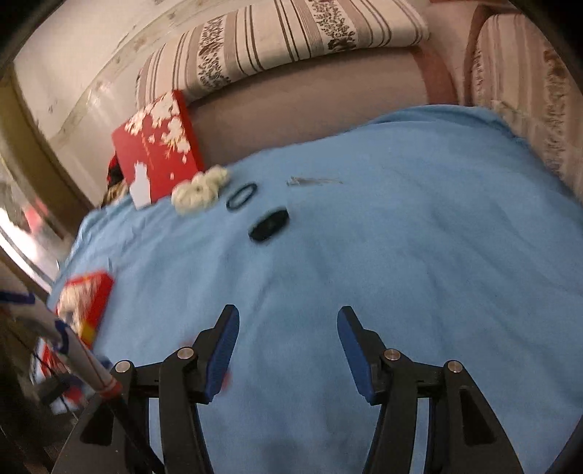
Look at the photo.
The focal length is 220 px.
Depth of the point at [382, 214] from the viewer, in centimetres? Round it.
approx. 23 cm
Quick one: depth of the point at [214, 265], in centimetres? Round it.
approx. 26 cm
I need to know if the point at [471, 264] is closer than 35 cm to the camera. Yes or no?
yes
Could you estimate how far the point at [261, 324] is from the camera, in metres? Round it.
approx. 0.20 m
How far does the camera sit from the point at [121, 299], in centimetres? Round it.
approx. 29 cm
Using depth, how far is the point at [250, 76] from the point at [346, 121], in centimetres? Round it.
approx. 24 cm
